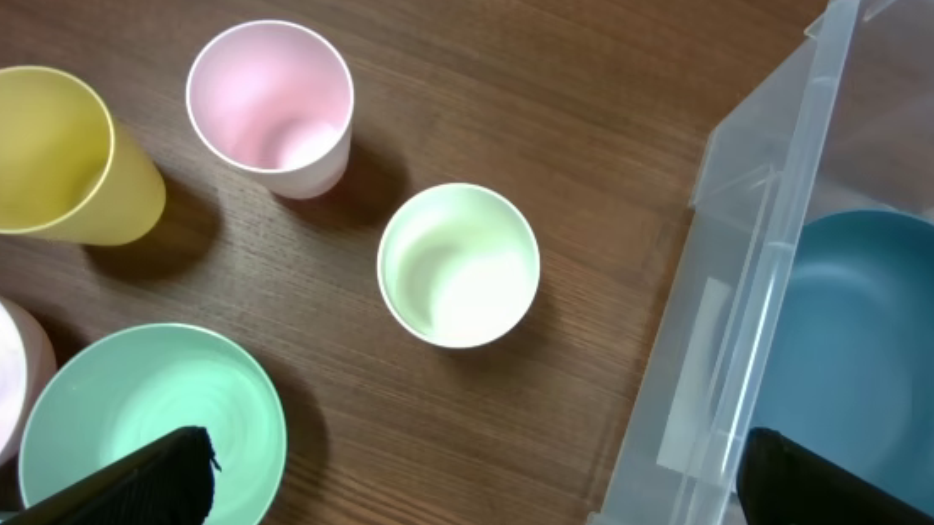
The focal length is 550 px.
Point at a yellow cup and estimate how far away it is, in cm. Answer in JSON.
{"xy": [48, 175], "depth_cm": 29.8}
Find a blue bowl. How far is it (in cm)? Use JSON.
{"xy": [890, 385], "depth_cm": 35.2}
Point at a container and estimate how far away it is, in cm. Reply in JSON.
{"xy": [875, 126], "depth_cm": 32.3}
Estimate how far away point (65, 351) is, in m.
0.305
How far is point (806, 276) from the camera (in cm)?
35.5
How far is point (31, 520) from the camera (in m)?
0.062
